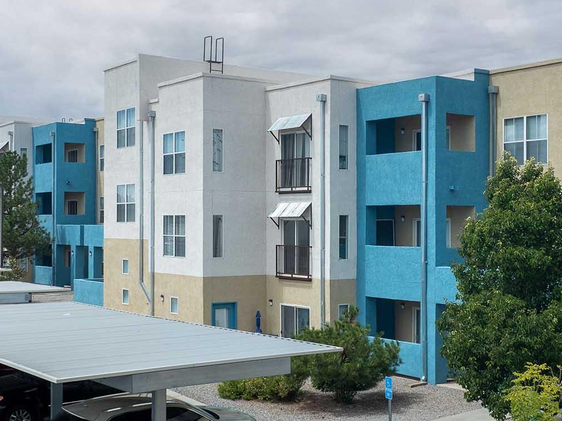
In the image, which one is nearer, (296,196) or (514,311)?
(514,311)

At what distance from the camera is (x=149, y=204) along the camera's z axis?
38443 mm

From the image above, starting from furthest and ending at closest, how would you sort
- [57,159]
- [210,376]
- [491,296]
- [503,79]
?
[57,159] → [503,79] → [491,296] → [210,376]

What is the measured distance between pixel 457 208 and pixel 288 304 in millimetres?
7591

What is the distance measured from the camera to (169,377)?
16.3m

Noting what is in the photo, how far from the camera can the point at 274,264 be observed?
34.4m

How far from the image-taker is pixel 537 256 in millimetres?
19147

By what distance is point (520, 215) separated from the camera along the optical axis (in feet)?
64.2

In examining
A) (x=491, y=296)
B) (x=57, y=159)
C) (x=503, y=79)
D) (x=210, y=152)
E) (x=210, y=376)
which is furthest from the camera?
(x=57, y=159)

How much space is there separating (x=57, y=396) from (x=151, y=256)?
16.4 metres

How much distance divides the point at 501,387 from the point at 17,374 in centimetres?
1366

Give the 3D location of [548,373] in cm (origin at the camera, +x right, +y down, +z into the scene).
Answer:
(570, 347, 1866)

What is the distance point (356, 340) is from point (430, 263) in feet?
14.1

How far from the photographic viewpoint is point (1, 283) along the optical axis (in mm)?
39734

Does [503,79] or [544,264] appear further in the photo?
[503,79]

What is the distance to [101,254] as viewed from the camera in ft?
175

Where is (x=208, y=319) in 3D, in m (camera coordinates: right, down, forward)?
(-2.65, 4.06, 33.72)

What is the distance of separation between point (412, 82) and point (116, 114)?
16.6 meters

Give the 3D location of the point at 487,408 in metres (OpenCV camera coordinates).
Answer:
(5.16, 4.96, 21.91)

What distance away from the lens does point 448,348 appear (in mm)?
20133

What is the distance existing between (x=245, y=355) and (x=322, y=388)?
28.3 ft

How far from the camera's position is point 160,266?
37045 mm
